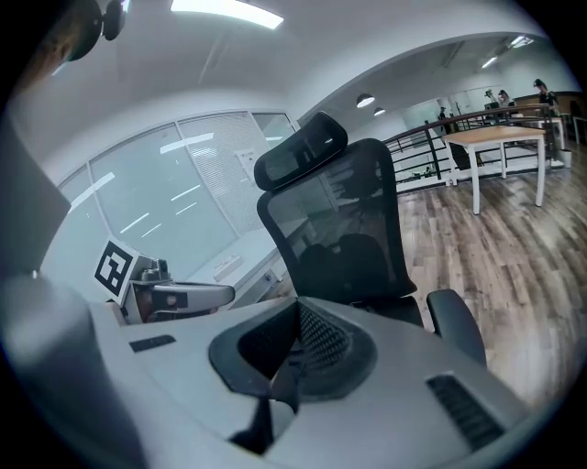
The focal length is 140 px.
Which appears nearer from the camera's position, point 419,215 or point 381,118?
point 419,215

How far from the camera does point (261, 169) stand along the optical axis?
1.579 feet

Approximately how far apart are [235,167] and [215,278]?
1.43 m

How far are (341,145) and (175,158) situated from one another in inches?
65.44

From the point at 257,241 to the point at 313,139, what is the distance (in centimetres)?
74.5

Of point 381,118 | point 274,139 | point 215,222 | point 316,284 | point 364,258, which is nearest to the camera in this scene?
point 364,258

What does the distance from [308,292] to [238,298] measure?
29.9 centimetres

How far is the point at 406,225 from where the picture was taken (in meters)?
1.35

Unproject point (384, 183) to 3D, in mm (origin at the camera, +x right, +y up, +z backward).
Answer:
(258, 140, -353)

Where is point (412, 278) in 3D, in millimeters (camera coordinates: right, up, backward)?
(875, -360, -835)

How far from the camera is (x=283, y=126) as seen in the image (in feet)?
7.28

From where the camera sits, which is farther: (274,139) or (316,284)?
(274,139)

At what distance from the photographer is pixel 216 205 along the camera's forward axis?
1.36 meters

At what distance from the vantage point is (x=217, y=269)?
671 millimetres

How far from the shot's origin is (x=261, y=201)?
0.53 meters

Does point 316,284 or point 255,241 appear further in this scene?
point 255,241

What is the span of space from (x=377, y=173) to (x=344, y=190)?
0.11m

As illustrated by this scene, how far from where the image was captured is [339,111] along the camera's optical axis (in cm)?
282.2

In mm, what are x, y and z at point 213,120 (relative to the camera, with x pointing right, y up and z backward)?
(-1077, 1437, -1331)

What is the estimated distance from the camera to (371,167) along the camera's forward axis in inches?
14.11

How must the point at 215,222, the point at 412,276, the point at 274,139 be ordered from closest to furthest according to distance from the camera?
the point at 412,276
the point at 215,222
the point at 274,139

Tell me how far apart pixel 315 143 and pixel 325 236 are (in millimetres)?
305

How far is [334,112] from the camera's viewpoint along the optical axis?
2.86 m
